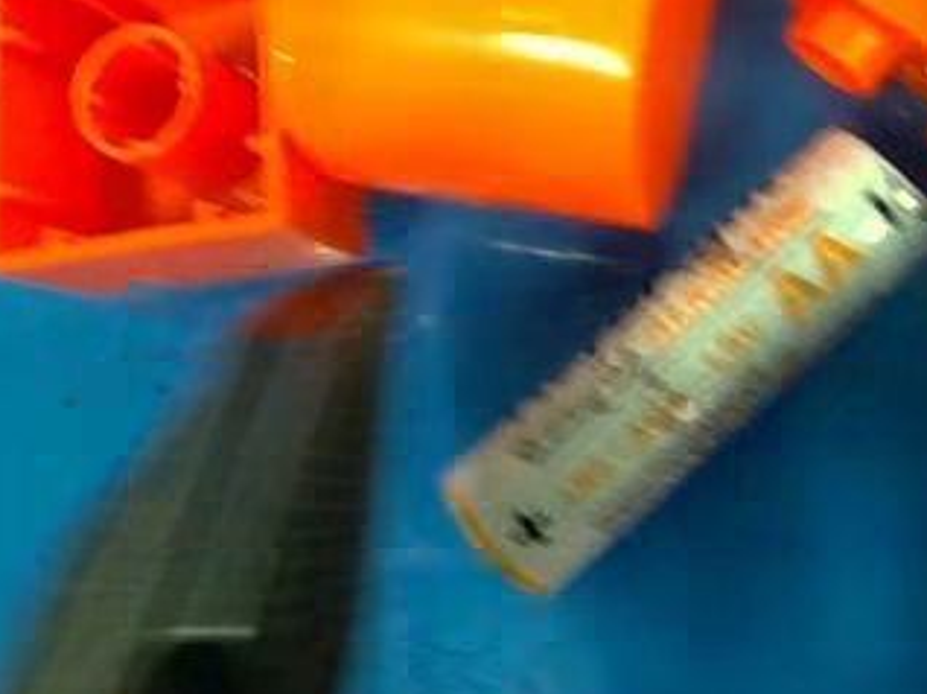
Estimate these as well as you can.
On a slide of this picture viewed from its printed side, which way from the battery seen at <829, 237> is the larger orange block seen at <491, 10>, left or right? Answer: Left
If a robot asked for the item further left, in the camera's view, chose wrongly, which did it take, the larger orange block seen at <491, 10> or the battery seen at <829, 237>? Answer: The battery
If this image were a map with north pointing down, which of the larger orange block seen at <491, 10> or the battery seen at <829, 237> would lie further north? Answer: The battery
